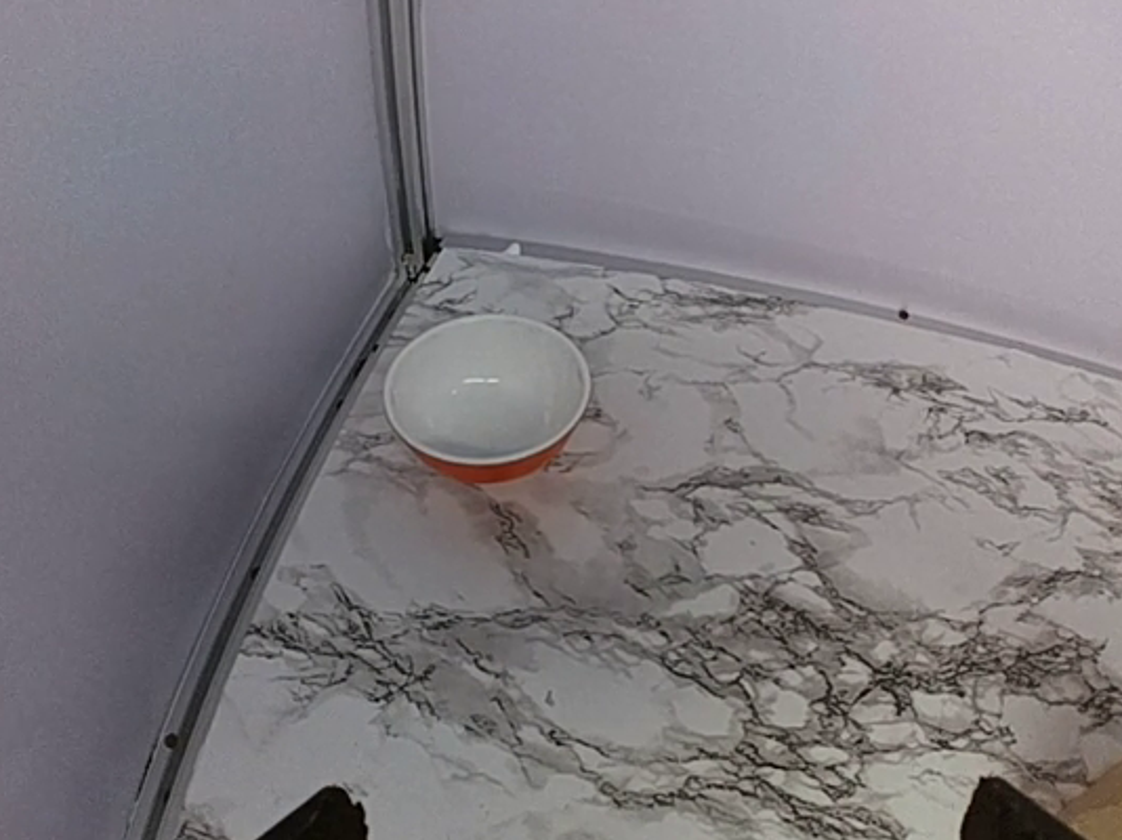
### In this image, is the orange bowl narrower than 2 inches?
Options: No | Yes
No

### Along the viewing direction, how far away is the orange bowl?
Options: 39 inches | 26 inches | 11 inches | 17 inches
17 inches

